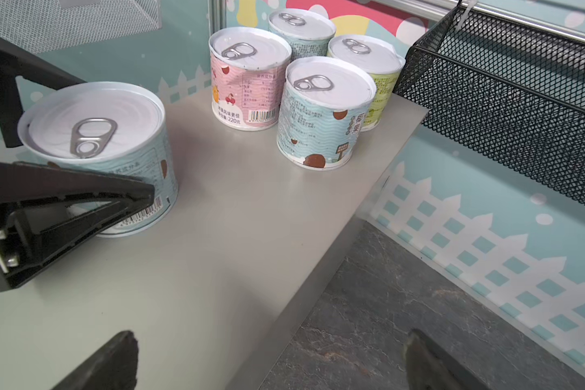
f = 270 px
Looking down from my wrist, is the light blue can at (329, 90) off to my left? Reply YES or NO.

NO

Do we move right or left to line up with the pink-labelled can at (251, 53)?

Left, judging by the image.

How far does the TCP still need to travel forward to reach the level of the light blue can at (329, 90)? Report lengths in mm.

167 millimeters or so.

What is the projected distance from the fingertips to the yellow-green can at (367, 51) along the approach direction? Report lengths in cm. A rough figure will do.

Around 24 centimeters forward.

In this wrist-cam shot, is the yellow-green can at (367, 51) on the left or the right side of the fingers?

Right, as far as I can tell.

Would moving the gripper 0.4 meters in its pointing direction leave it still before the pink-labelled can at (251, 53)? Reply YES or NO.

NO

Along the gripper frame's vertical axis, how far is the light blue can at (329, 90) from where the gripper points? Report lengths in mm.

The gripper should go 58 millimeters up.

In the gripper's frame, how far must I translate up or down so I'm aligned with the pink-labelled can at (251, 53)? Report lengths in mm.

Move 82 millimeters up.

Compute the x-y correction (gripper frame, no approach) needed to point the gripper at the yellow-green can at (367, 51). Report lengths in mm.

It's 99 millimeters right and 84 millimeters up.

